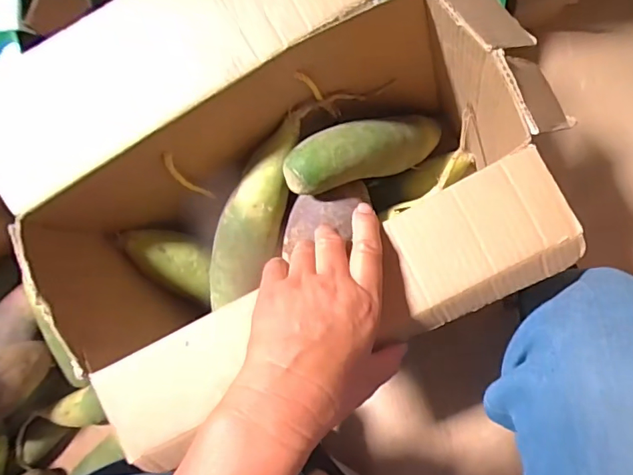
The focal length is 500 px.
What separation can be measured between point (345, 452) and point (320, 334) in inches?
19.15

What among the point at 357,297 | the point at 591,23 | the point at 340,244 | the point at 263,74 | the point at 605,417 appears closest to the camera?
the point at 605,417

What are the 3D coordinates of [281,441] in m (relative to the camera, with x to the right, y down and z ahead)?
(-0.015, 0.100, 0.248)

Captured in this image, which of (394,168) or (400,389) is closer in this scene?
(394,168)

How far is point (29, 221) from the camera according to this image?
423 millimetres

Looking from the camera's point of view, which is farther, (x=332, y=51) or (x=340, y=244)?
(x=332, y=51)

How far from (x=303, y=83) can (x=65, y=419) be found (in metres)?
0.616

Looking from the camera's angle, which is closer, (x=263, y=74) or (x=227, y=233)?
(x=263, y=74)

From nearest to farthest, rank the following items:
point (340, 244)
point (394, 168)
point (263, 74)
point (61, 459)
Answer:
point (340, 244) → point (263, 74) → point (394, 168) → point (61, 459)

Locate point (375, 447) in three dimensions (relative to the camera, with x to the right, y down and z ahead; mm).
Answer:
(88, 295, 690)

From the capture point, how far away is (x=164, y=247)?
51.4cm

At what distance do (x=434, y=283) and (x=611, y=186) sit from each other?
0.452 meters

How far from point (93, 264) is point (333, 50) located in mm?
279

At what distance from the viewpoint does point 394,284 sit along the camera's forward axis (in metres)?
0.324

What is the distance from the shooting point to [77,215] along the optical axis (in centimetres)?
44.6

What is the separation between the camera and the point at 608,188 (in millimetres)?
621

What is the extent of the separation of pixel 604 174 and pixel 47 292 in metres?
0.641

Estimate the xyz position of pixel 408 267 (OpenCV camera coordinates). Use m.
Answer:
(0.064, 0.020, 0.326)

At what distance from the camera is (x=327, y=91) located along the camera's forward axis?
44.8 cm

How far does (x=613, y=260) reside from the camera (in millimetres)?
614

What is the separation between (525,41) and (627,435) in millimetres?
308

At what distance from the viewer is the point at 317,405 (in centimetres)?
26.2

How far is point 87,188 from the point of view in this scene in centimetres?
42.3
